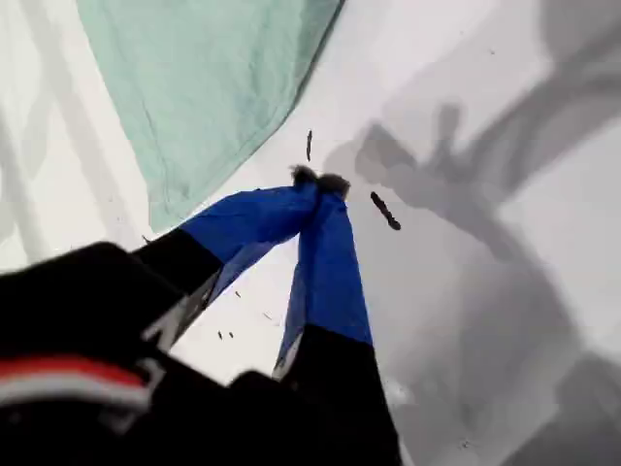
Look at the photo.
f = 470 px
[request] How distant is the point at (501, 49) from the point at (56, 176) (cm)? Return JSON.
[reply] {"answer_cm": 33.4}
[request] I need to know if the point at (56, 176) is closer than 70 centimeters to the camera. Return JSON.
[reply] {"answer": true}
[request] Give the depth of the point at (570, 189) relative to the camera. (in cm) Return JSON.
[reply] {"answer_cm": 14.5}
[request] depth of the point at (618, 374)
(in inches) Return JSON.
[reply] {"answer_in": 5.8}
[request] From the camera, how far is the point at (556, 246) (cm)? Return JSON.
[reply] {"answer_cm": 15.0}
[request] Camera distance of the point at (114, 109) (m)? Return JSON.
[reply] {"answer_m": 0.295}
